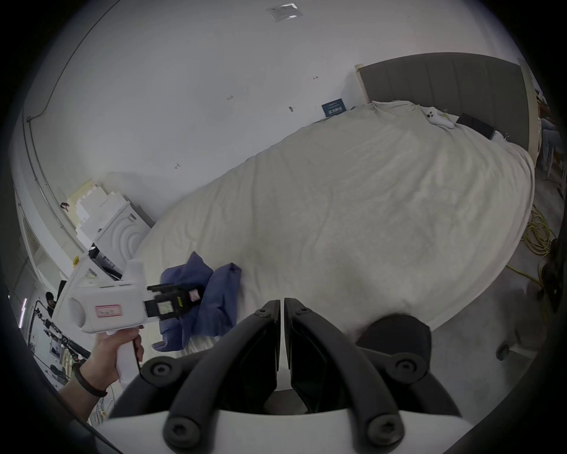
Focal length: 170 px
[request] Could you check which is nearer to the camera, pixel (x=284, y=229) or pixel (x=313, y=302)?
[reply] Pixel (x=313, y=302).
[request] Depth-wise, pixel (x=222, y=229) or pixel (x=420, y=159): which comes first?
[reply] Pixel (x=420, y=159).
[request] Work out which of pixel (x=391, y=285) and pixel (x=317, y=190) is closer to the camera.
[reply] Pixel (x=391, y=285).
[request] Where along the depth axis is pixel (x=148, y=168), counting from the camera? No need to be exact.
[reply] Approx. 1.08 metres.
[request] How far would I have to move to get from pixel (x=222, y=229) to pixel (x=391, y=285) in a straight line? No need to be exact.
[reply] Approx. 0.45 metres.
